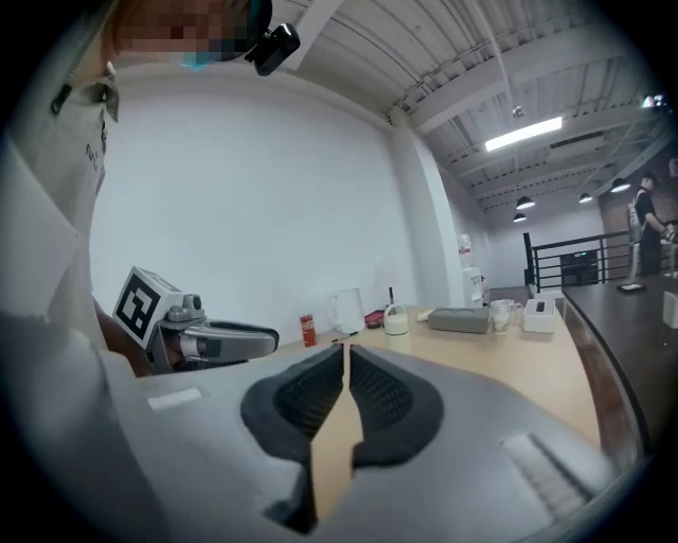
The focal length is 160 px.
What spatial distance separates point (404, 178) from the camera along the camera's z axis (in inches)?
57.31

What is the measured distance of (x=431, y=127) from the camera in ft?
4.462

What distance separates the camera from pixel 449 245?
1355 millimetres

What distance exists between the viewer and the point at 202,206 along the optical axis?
545mm

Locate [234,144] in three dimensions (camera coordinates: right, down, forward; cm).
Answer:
(-57.7, -64.5, 62.7)

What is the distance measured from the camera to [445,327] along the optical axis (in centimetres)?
56.0

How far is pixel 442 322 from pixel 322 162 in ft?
3.670

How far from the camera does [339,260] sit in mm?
927

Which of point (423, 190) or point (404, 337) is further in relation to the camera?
point (423, 190)

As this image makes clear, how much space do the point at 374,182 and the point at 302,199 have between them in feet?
2.238

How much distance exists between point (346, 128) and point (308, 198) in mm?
872

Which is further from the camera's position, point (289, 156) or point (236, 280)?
point (289, 156)

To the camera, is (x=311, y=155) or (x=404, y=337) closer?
(x=404, y=337)

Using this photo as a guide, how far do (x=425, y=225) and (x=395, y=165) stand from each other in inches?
27.36

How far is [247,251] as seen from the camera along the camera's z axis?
2.130 feet

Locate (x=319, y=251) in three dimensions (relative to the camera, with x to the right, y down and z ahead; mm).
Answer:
(-131, -79, 859)

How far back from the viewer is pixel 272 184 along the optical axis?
2.430 ft

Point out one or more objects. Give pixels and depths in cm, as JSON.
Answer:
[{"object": "cup", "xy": [395, 319], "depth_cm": 33.6}]
